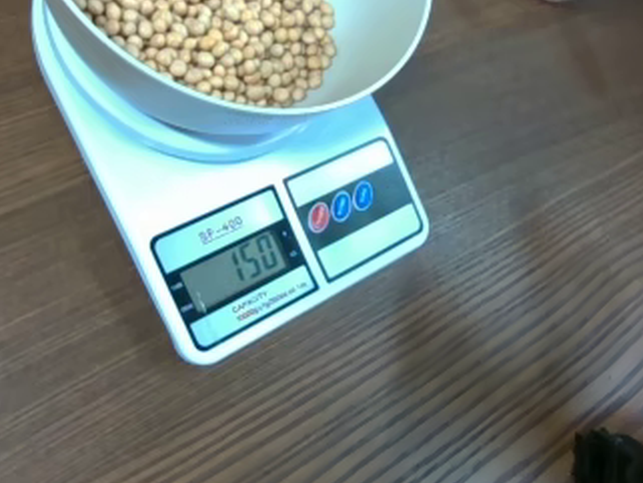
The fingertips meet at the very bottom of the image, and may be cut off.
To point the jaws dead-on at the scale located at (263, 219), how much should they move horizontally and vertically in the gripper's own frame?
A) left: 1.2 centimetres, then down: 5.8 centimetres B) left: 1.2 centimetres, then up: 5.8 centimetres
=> A) left: 1.2 centimetres, then down: 5.8 centimetres
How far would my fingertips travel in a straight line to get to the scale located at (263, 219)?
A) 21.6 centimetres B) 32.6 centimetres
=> A) 21.6 centimetres
